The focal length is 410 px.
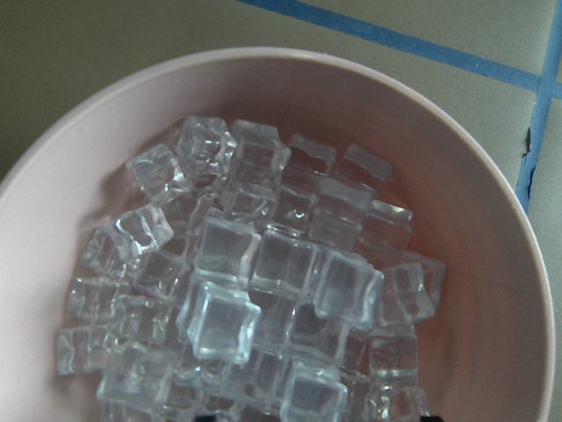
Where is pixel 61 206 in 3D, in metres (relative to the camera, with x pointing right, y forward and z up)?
(-0.084, 0.154, 0.001)

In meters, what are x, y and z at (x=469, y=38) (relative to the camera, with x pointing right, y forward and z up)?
(0.113, 0.244, 0.103)

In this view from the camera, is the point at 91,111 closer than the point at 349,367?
Yes

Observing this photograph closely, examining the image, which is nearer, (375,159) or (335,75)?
(335,75)

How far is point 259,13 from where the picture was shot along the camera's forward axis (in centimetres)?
23.1

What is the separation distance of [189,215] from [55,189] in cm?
5.2

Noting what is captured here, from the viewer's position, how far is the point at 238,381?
0.560ft

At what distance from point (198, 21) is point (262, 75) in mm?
106

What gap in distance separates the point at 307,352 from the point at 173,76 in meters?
0.12

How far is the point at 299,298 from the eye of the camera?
6.93 inches

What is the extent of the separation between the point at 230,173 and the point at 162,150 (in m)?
0.03

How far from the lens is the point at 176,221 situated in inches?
6.96

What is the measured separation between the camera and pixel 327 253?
6.97 inches

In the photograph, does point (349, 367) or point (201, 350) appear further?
point (349, 367)

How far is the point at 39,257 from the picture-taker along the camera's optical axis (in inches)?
6.06

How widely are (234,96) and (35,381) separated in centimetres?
13.5

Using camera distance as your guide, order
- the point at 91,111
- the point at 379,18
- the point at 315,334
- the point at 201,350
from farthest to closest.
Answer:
the point at 379,18
the point at 315,334
the point at 201,350
the point at 91,111

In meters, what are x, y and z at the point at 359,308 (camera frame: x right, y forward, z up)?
(0.033, 0.173, -0.042)

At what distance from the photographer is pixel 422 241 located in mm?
193

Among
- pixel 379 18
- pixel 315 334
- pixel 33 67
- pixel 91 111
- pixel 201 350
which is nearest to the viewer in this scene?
pixel 91 111

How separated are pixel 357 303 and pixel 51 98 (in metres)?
0.19

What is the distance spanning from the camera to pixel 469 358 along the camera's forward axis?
0.582ft

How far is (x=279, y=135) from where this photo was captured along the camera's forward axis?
18.4 centimetres
